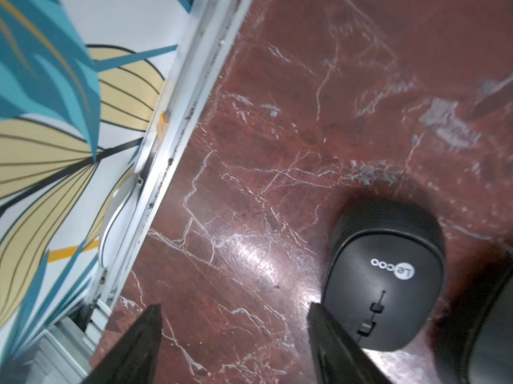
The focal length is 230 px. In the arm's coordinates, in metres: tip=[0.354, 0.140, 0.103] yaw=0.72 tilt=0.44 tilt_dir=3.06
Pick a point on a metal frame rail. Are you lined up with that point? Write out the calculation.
Metal frame rail: pixel (176, 122)
Where the gripper would land: (269, 233)
Error right in the picture ~ -0.088 m
Error up in the picture ~ 0.084 m
Picture right, in the arm's axes = (cos(yaw), sin(yaw)) = (cos(0.72), sin(0.72)) = (0.752, 0.659)
Picture up, in the arm's axes = (-sin(yaw), cos(yaw)) = (-0.659, 0.752)
Move = error right * picture right + error up * picture up = -0.088 * (0.752, 0.659) + 0.084 * (-0.659, 0.752) = (-0.122, 0.005) m
Target = tip + move = (0.354, 0.140) + (-0.122, 0.005) = (0.232, 0.145) m
Distance to move = sqrt((-0.122)**2 + 0.005**2) = 0.122 m
Lined up (within 0.02 m)? 0.122 >= 0.02, so no
